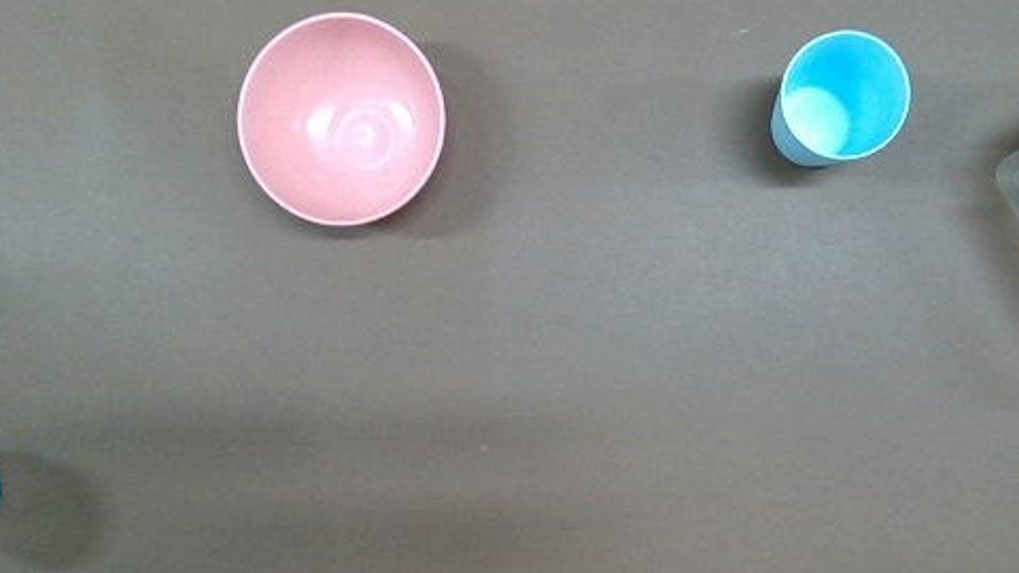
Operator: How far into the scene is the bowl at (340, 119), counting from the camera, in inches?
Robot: About 22 in from the camera.
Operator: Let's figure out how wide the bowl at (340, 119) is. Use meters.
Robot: Best guess: 0.13 m.
